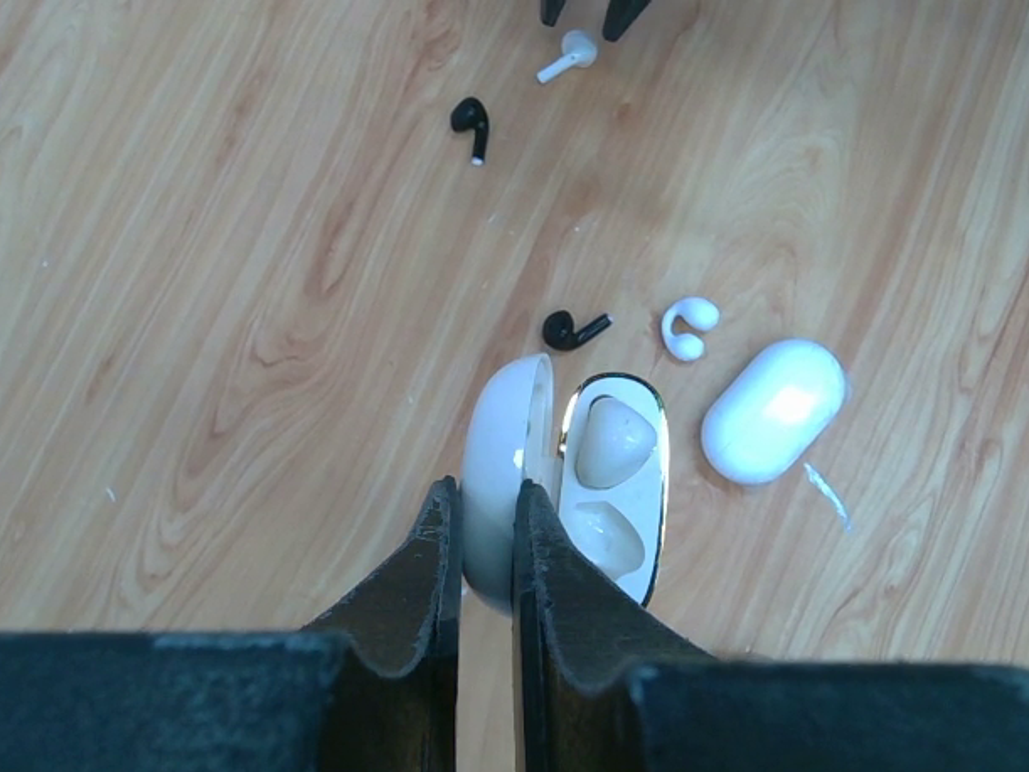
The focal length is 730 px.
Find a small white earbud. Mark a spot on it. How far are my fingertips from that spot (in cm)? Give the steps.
Where the fingertips would meet: pixel (492, 497), depth ≈ 14.9 cm
Small white earbud: pixel (693, 310), depth ≈ 31.8 cm
Ahead = object depth − fingertip depth = 31.8 − 14.9 = 16.9 cm
Right of the fingertips ≈ 8.6 cm
Down from the fingertips ≈ -6.1 cm
Distance = √(ahead² + right² + down²) = √(16.9² + 8.6² + (-6.1)²) = 19.9 cm
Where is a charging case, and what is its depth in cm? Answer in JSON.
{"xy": [613, 442], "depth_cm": 15.0}
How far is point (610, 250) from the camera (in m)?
0.338
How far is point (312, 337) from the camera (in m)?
0.346
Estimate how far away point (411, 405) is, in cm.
33.5
